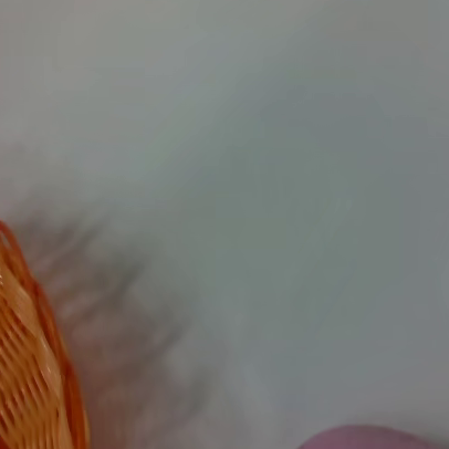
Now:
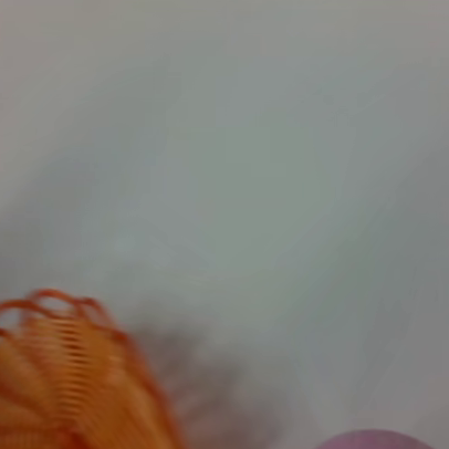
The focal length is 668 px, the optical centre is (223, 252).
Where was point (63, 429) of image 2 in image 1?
out of view
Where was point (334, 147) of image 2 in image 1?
[253, 21]
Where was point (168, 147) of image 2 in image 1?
[63, 15]
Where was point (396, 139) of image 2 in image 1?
[321, 14]
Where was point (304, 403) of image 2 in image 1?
[207, 302]
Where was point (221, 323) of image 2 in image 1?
[119, 216]
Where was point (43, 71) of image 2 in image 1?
out of view
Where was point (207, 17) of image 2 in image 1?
out of view
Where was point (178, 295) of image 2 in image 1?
[71, 185]
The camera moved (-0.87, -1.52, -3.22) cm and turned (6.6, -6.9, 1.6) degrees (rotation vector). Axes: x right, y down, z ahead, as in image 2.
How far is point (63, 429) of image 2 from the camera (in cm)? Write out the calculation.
In image 1: out of view, so can't triangulate
Depth by eye ≈ 31.2 cm
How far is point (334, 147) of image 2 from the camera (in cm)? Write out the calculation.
In image 1: (253, 21)
Lens distortion: small
With the camera's turn undone = (253, 21) rotated by (-6.6, 6.9, -1.6) degrees = (327, 100)
Parallax in y = 100 − 147 = -47 px
Pixels from centre = 100 − 252 = -152 px
Depth = (focal length × move down − pixels from centre × move ahead) / parallax = (668 × (-1.52) − (-152) × (-3.22)) / (-47) = (-1015.36 − 489.44) / (-47) = -1504.8 / (-47) = 32.0 cm
